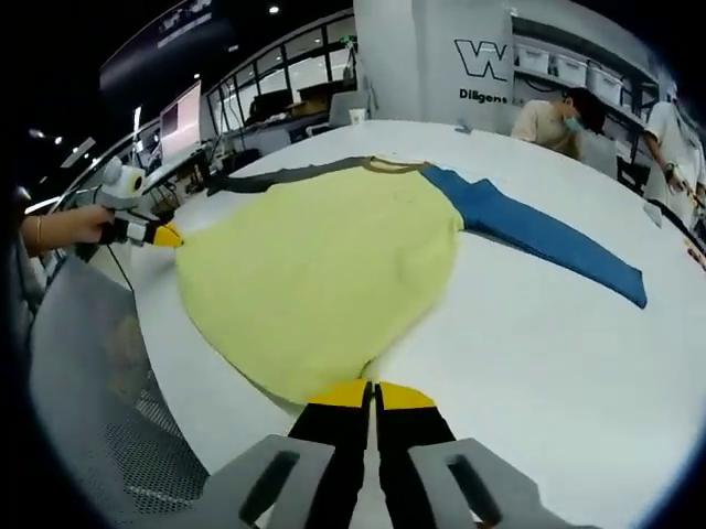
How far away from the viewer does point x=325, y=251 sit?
I'd say 0.252 m.
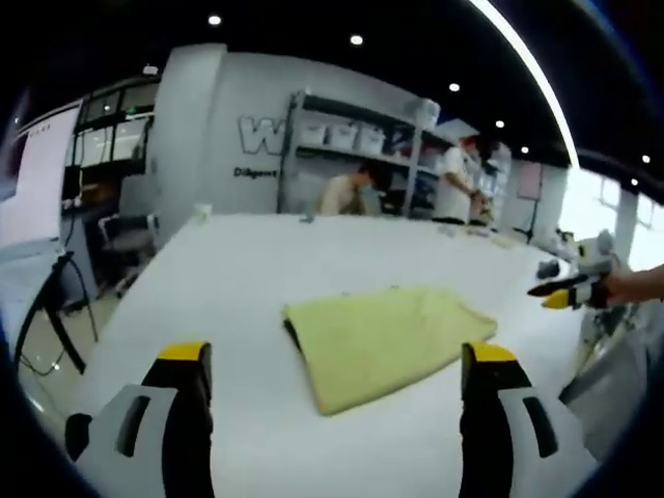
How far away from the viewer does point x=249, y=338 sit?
I'd say 0.285 m.
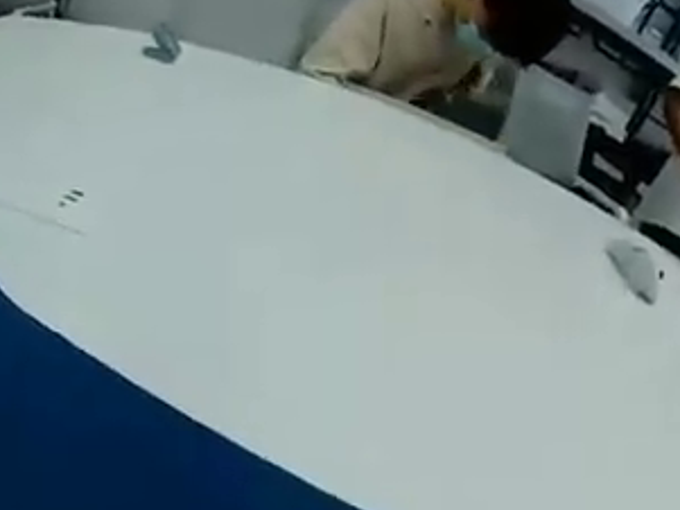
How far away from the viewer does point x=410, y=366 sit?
I'd say 0.298 m.
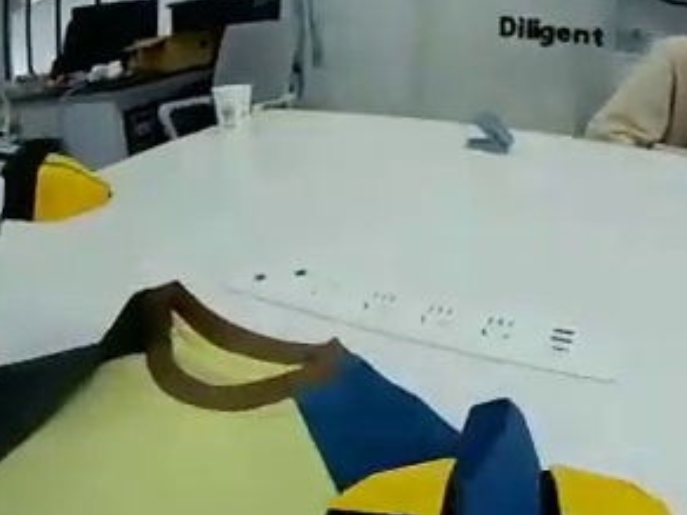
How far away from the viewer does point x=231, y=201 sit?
I'd say 0.553 m.
